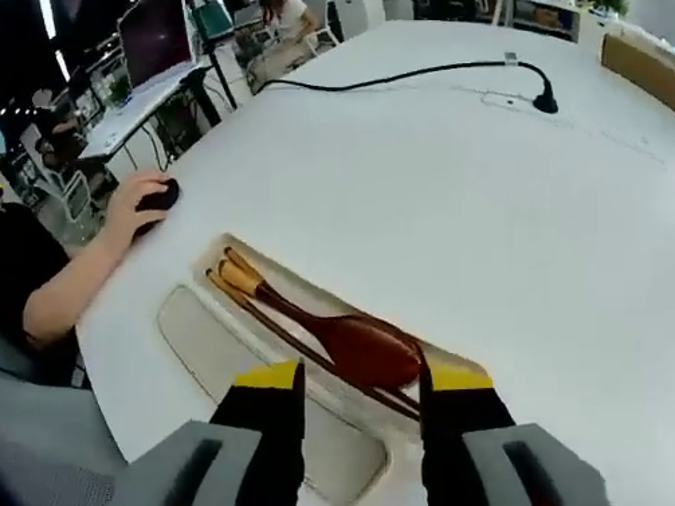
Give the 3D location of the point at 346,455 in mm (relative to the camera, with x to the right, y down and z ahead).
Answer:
(3, 122, 139)

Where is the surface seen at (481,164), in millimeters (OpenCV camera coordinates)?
(139, -86, 241)

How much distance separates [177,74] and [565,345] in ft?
2.337

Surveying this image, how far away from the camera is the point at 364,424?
0.148 meters

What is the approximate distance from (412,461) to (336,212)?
8.12 inches

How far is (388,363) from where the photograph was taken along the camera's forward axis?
152 mm

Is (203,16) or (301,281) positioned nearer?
(301,281)

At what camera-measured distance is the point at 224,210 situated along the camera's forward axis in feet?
0.999

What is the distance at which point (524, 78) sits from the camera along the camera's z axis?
32.6 centimetres

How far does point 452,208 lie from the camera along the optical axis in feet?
0.724

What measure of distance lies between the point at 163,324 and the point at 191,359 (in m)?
0.059

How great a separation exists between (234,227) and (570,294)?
1.010 ft

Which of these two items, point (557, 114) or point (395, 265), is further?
point (557, 114)

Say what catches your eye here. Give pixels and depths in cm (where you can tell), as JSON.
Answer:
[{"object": "open cutlery case", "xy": [205, 275], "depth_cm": 24.8}, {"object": "dark wooden spoon", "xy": [369, 350], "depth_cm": 15.9}, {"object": "white table", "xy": [477, 219], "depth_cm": 20.8}, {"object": "cardboard box", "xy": [648, 78]}, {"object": "plug", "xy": [541, 99], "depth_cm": 26.3}, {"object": "mouse", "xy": [159, 197], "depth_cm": 32.8}]

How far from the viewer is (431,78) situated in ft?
1.221

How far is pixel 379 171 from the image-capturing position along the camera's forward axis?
27.0 centimetres

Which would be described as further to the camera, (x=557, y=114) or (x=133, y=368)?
(x=557, y=114)

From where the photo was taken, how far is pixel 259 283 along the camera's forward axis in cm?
21.7
